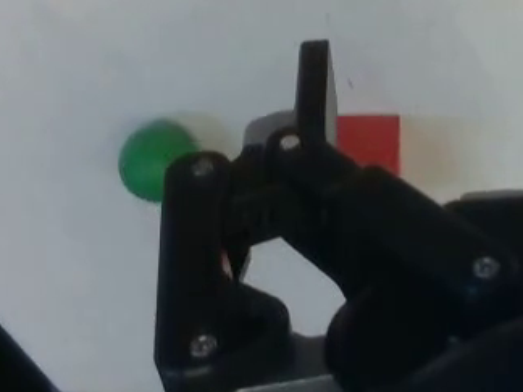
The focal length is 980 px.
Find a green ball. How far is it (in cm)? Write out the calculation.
Position in the image: (158, 142)
Endpoints: (129, 190), (176, 124)
Size in pixels = √((176 − 129)² + (190 − 124)²) = 81 px
Physical size ≈ 4.4 cm
Distance = focal length × physical size / size in pixels = 980 × 4.4 / 81 = 53.2 cm
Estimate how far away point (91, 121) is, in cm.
54.5
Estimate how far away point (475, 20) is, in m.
0.491
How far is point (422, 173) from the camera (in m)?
0.561
